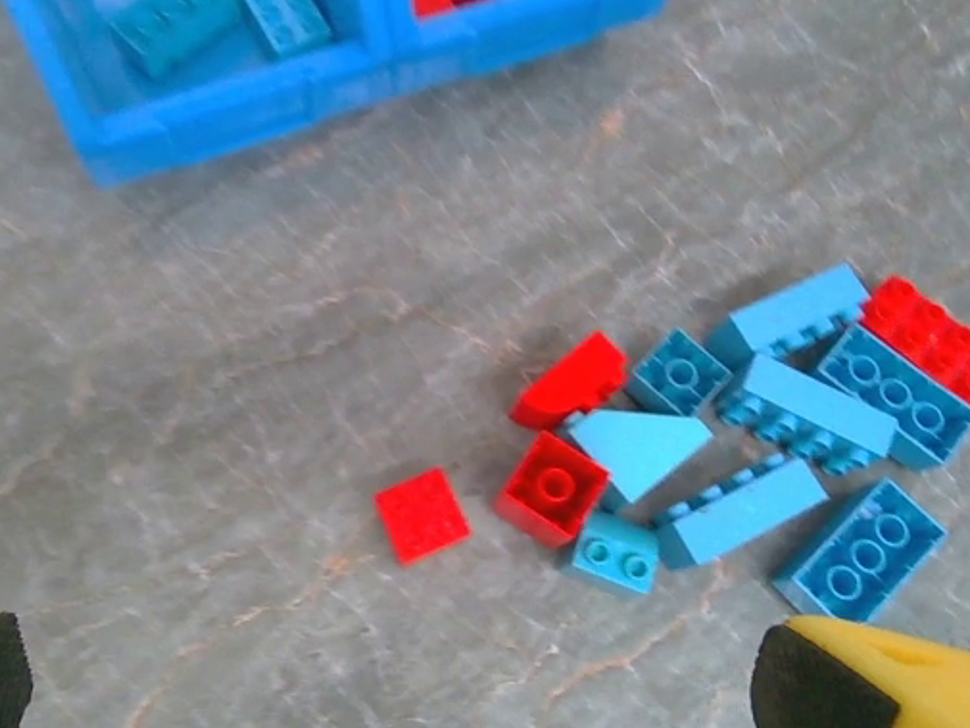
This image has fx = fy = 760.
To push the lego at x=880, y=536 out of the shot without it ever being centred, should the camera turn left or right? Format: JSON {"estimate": "left"}
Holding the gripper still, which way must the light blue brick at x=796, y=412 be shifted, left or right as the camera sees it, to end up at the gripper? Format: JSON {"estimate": "left"}
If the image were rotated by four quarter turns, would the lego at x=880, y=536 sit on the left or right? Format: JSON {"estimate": "right"}
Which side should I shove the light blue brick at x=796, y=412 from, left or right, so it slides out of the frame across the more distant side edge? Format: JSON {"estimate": "right"}
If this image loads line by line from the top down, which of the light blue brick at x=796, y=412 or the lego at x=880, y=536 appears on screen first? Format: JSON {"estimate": "the light blue brick"}
